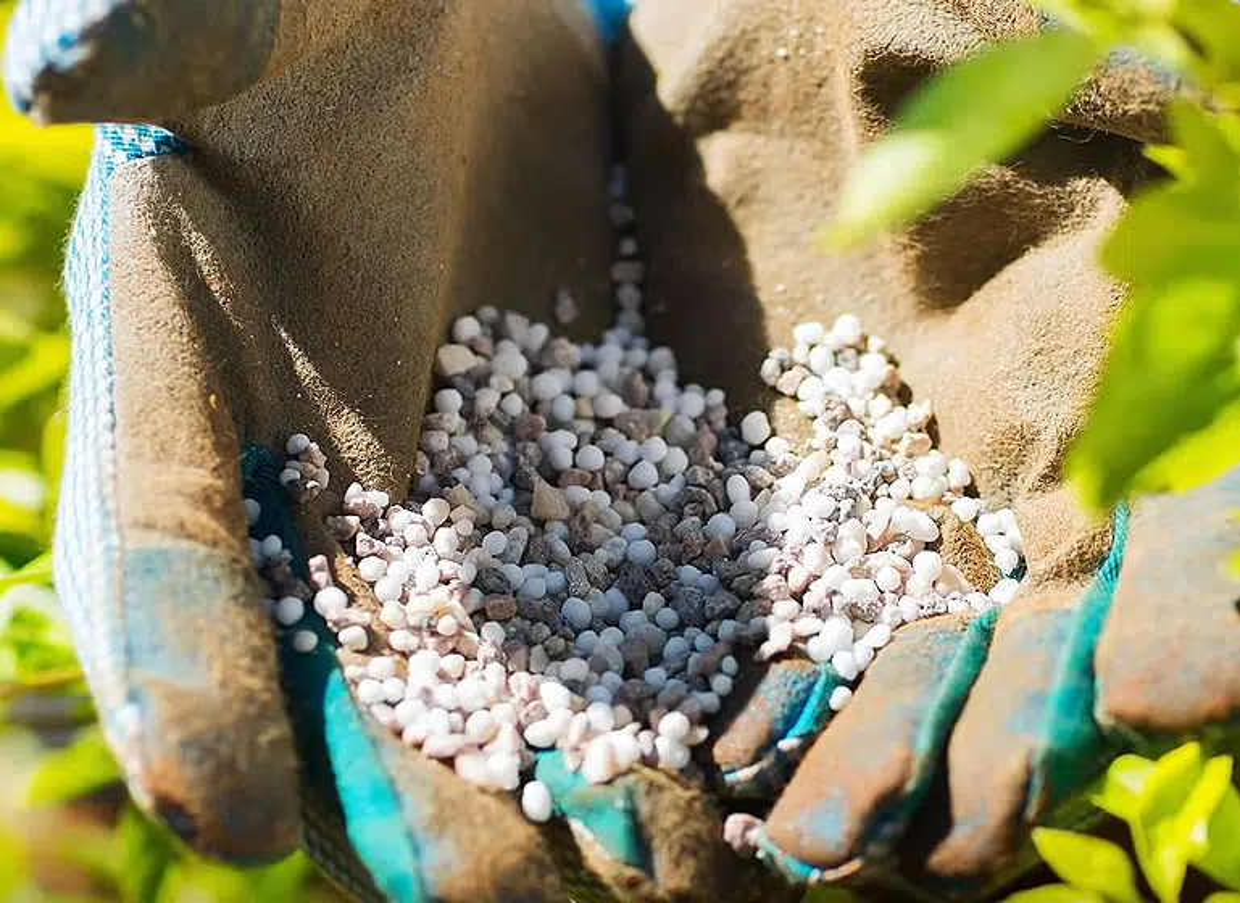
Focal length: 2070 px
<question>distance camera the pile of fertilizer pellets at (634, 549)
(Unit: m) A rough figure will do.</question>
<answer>0.28 meters</answer>
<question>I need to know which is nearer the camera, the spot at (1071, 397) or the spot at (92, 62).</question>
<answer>the spot at (92, 62)</answer>
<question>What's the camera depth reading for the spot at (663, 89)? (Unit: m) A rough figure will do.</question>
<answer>0.32 meters</answer>
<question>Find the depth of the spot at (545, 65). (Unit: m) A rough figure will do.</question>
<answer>0.32 meters</answer>
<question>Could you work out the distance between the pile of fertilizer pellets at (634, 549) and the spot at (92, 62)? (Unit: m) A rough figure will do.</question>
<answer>0.10 meters</answer>
